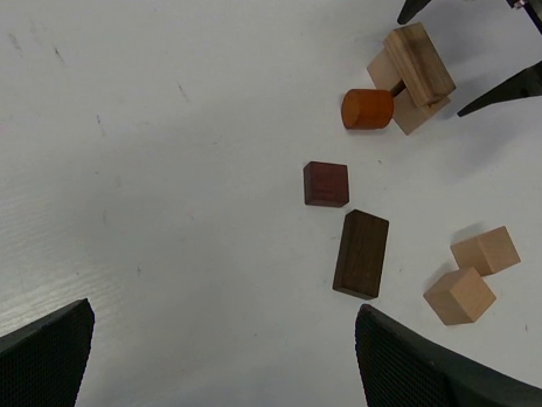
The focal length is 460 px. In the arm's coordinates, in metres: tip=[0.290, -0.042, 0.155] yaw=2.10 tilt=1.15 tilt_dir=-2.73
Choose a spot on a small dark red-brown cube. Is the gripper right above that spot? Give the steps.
Small dark red-brown cube: pixel (325, 179)
Where the gripper would land: (173, 343)
Offset right in the image ≈ 0.102 m
Offset up in the image ≈ 0.117 m
Image right, in the arm's axes = (cos(yaw), sin(yaw)) = (cos(2.10), sin(2.10)) = (-0.505, 0.863)
Image up, in the arm's axes = (-sin(yaw), cos(yaw)) = (-0.863, -0.505)
Move = offset right × image right + offset up × image up = 0.102 × (-0.505, 0.863) + 0.117 × (-0.863, -0.505) = (-0.152, 0.029) m
Goal = tip + move = (0.290, -0.042) + (-0.152, 0.029) = (0.138, -0.013) m
Length of the move = √((-0.152)² + 0.029²) = 0.155 m
Lined up (within 0.02 m)? 0.155 ≥ 0.02, so no
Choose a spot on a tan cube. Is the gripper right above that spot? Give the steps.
Tan cube: pixel (459, 296)
Where the gripper would land: (173, 343)
Offset right in the image ≈ 0.198 m
Offset up in the image ≈ 0.036 m
Image right, in the arm's axes = (cos(yaw), sin(yaw)) = (cos(2.10), sin(2.10)) = (-0.505, 0.863)
Image up, in the arm's axes = (-sin(yaw), cos(yaw)) = (-0.863, -0.505)
Move = offset right × image right + offset up × image up = 0.198 × (-0.505, 0.863) + 0.036 × (-0.863, -0.505) = (-0.131, 0.153) m
Goal = tip + move = (0.290, -0.042) + (-0.131, 0.153) = (0.159, 0.111) m
Length of the move = √((-0.131)² + 0.153²) = 0.201 m
Lined up (within 0.02 m)? 0.201 ≥ 0.02, so no
